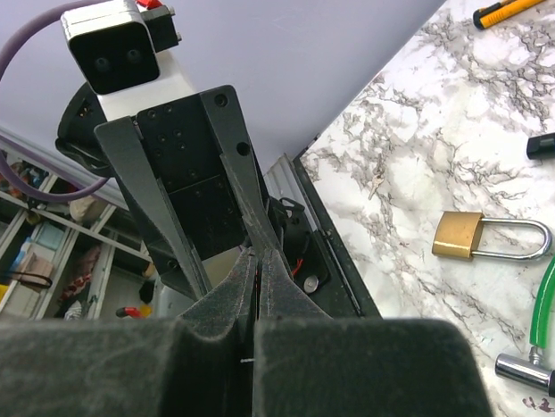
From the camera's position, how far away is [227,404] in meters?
0.06

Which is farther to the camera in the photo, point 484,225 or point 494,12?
point 494,12

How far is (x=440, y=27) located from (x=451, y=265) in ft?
1.50

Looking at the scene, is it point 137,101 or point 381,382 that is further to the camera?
point 137,101

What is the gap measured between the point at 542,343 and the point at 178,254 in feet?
1.05

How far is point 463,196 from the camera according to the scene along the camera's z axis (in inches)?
17.07

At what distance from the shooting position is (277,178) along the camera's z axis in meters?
0.82

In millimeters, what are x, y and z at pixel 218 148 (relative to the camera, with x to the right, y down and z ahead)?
(-35, -35, 206)

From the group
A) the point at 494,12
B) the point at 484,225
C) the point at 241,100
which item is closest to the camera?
the point at 484,225

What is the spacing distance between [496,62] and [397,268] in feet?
1.08

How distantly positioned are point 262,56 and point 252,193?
59.5cm

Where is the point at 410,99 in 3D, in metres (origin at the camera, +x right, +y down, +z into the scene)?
(0.227, -0.186, 0.596)

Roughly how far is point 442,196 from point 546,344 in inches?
8.08

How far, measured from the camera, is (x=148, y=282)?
3.00 meters

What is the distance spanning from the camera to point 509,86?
1.498ft

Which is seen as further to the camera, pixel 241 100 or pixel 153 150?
pixel 241 100

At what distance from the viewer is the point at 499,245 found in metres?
0.37

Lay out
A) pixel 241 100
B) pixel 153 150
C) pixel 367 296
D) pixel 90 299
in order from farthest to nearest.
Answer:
pixel 90 299, pixel 241 100, pixel 367 296, pixel 153 150

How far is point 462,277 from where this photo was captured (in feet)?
1.27

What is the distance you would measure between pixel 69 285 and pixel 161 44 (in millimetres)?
2803

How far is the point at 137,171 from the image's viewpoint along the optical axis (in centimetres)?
18.7

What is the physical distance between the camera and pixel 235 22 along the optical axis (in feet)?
2.15

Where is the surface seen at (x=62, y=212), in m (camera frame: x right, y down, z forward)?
(-1.460, 0.025, 2.362)
